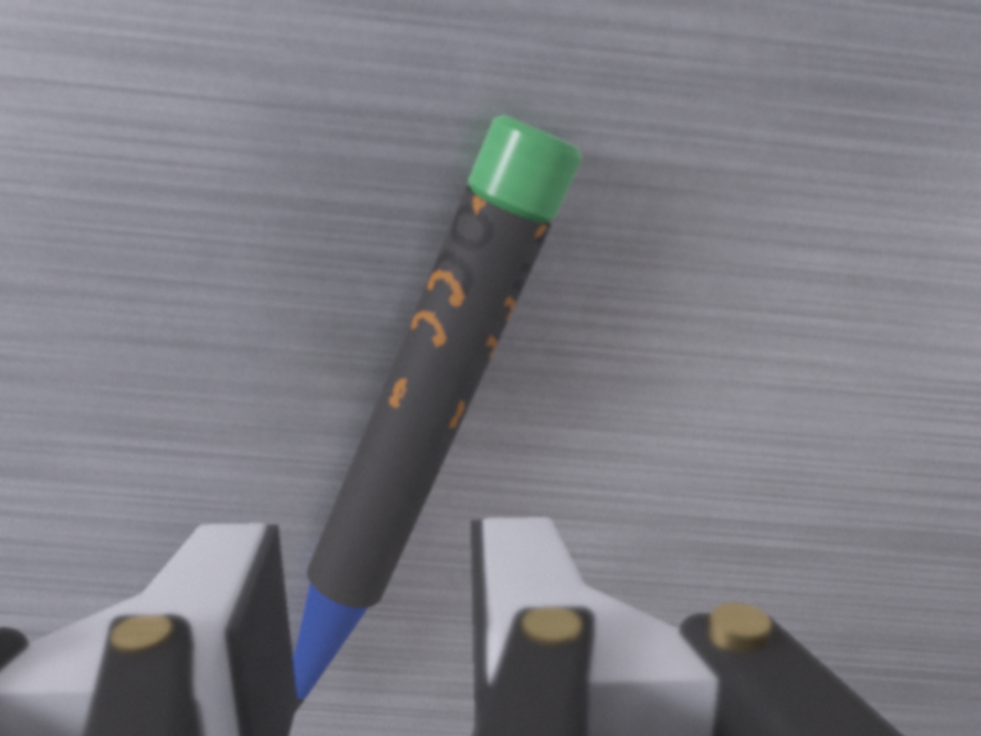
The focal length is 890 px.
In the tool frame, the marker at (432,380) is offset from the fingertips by 5 millimetres right, 16 millimetres up and 31 millimetres forward.
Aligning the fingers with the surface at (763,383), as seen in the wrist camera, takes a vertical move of 11 millimetres up.
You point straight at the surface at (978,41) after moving 78 millimetres right and 59 millimetres up.
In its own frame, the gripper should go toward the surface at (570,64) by 23 millimetres right and 57 millimetres up.
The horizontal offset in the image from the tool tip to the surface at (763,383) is 55 millimetres right.
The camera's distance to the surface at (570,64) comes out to 119 millimetres.
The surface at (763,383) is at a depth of 137 millimetres.
